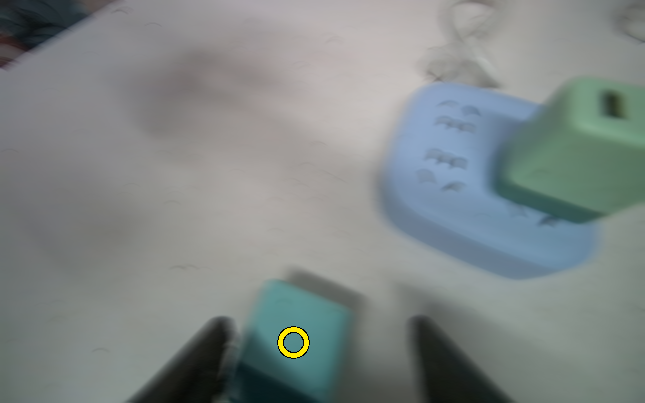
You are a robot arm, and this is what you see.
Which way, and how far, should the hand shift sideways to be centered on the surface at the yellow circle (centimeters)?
0.9 centimeters to the left

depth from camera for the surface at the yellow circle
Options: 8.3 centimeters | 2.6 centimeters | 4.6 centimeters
8.3 centimeters

